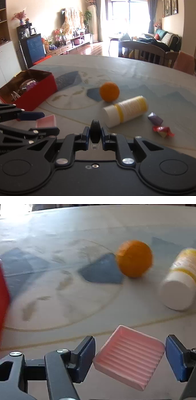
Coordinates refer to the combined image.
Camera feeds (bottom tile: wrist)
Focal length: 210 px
Okay, the yellow label at (189, 262) versus the pink ribbed dish at (132, 356): which one's closer to the camera? The pink ribbed dish.
Estimate the distance that separates the pink ribbed dish at (132, 356) and the yellow label at (189, 262). 18.1 centimetres.
From this vantage point, how far off is point (134, 392)? 18.3 centimetres.
farther from camera: point (159, 328) or point (170, 388)? Point (159, 328).
Is it more than 50 centimetres from the camera to point (184, 281)? No.
